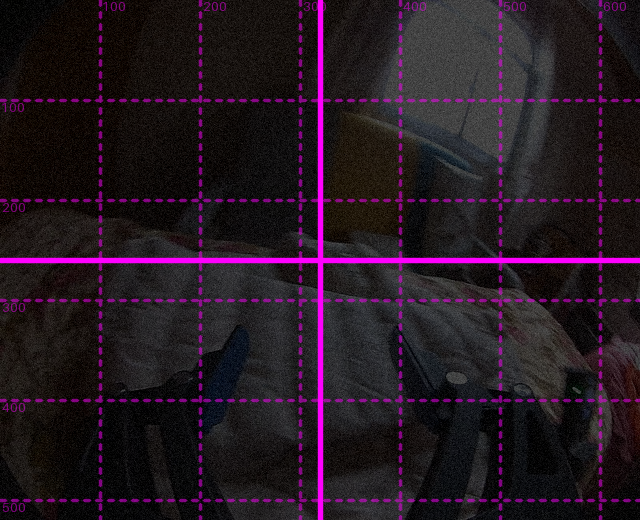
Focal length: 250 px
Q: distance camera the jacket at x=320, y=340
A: 19.0 centimetres.
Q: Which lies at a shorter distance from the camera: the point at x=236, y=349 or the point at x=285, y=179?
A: The point at x=236, y=349.
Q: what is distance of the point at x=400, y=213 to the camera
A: 103.1 centimetres.
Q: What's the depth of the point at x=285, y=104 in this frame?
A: 80.1 centimetres.
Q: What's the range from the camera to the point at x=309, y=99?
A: 87.9 centimetres.
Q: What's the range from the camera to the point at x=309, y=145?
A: 85.7 centimetres.
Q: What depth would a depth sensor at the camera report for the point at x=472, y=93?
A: 105.7 centimetres.
